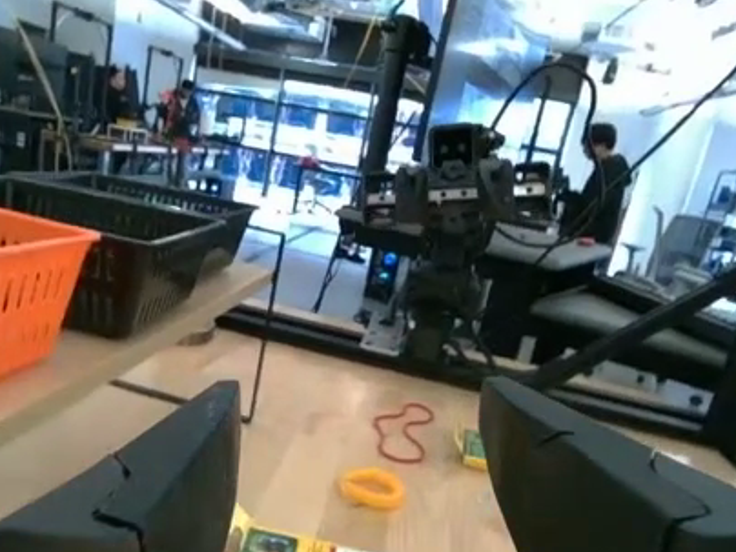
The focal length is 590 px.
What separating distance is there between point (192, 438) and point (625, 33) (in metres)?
4.657

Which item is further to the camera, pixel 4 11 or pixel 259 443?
pixel 4 11

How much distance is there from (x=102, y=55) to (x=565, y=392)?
4.830 meters

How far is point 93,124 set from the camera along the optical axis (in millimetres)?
4603

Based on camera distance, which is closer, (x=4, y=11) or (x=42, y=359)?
(x=42, y=359)

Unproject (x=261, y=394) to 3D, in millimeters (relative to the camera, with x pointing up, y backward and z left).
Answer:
(-124, -603, 112)

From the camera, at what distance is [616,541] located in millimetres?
70

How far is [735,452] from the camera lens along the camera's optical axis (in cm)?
72.4

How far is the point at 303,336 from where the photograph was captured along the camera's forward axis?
0.774 metres

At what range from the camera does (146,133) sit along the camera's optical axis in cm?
469.8

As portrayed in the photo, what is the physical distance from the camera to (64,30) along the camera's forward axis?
4.407 m

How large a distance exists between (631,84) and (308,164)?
87.91 inches

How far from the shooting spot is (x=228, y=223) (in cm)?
40.6

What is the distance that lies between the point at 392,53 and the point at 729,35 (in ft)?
12.302

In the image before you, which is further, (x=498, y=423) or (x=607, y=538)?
(x=498, y=423)

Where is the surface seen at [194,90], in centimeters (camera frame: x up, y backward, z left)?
(144.6, -451.1, 136.2)

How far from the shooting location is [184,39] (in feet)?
15.053

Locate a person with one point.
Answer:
(603,164)
